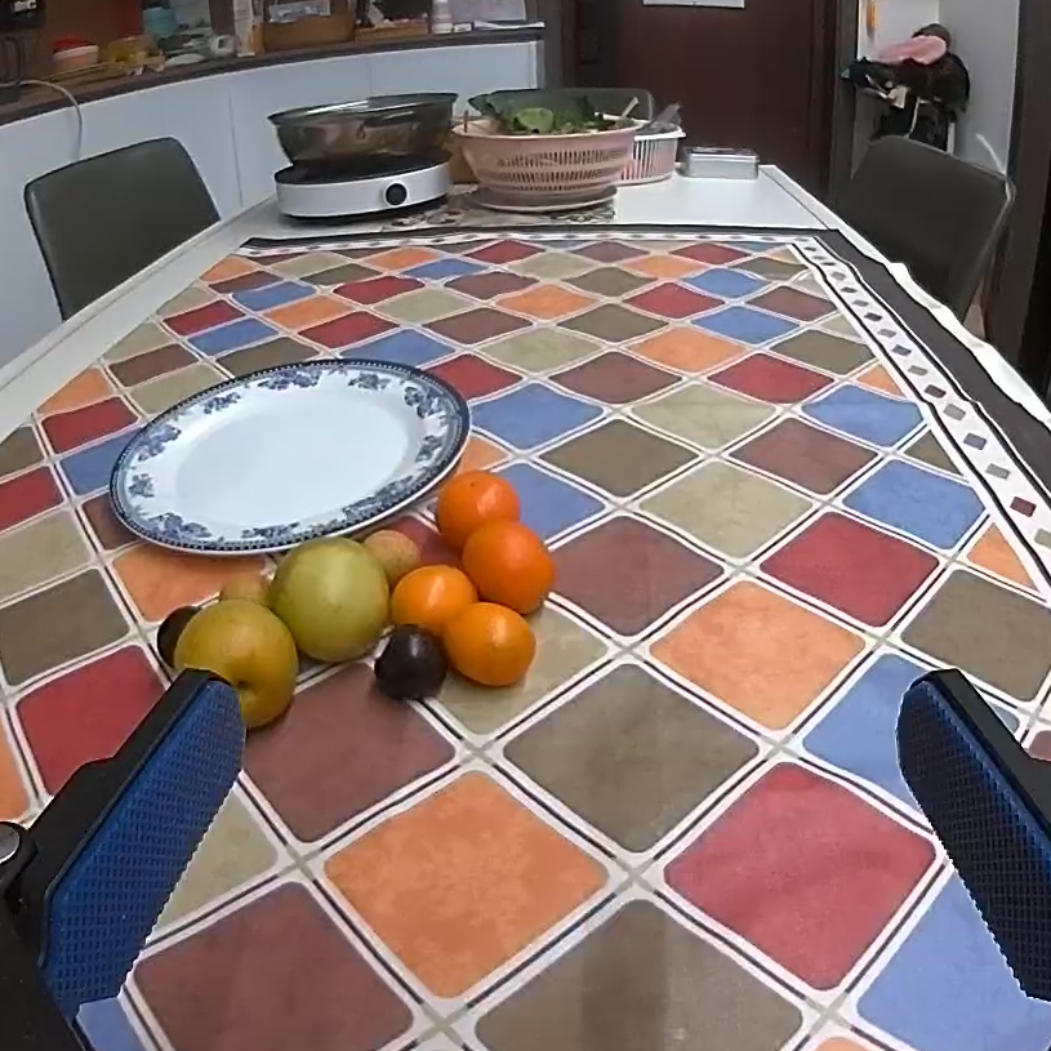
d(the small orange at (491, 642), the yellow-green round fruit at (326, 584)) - 6.7 centimeters.
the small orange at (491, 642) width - 3.4 centimeters.
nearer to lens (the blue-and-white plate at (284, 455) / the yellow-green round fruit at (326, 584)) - The yellow-green round fruit.
